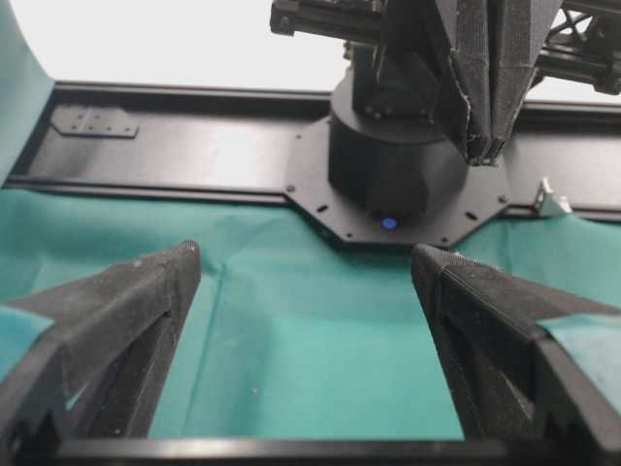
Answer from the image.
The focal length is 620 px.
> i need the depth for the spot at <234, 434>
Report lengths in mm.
411 mm
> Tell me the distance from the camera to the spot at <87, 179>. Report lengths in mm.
592 mm
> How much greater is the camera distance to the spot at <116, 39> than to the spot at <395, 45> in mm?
627 mm
